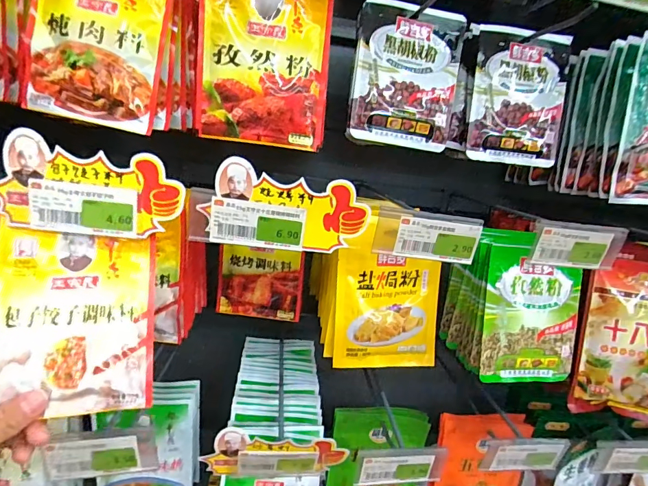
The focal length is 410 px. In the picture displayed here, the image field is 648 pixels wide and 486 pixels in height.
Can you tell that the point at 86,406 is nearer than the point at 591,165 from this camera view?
Yes

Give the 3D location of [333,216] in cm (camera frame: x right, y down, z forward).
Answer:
(0.9, -2.3, 36.1)

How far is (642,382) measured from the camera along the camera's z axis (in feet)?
1.515

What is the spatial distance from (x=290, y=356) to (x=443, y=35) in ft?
1.646

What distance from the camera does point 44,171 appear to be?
33.7cm

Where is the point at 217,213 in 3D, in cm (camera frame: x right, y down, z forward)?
(-9.0, -2.5, 35.6)

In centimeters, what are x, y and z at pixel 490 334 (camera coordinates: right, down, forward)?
(18.7, 10.3, 44.3)

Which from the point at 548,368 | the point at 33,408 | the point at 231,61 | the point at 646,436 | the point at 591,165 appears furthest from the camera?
the point at 646,436

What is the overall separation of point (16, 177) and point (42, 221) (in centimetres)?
3.8

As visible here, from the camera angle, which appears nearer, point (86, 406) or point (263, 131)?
point (86, 406)

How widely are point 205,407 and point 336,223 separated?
0.427 meters

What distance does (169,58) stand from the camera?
1.325ft

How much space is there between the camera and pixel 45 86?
39.0 centimetres

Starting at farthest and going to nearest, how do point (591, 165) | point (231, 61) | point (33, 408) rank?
point (591, 165) > point (231, 61) > point (33, 408)

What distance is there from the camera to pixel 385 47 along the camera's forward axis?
467 mm

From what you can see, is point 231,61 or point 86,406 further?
point 231,61

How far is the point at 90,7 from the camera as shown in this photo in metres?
0.378

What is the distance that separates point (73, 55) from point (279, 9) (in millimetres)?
189

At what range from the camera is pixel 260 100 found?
390 millimetres

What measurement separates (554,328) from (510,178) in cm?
33.7

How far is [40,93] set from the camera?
39.3 centimetres

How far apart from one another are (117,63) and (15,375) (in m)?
0.274

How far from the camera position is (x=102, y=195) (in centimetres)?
34.1
